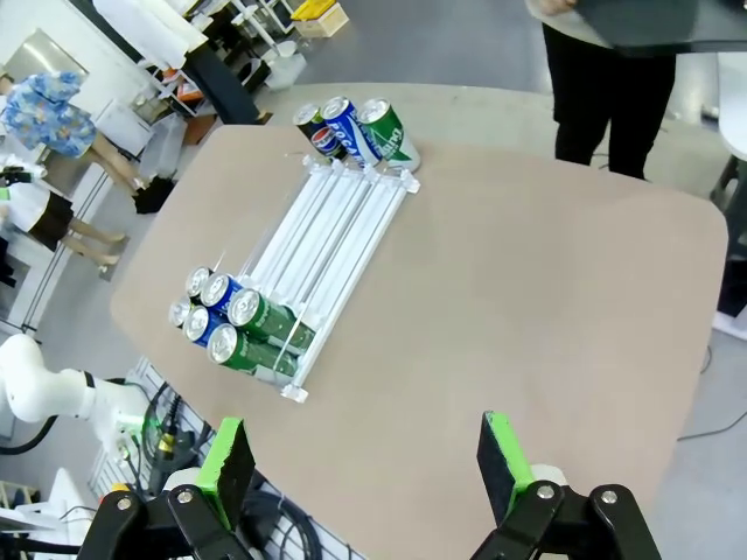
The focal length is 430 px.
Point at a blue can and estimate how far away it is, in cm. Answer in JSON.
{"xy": [216, 294], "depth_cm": 54.7}
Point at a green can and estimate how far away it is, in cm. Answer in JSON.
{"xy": [255, 315], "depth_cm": 50.6}
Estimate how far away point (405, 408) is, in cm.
51.9
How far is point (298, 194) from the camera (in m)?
0.776
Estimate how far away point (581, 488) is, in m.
0.389
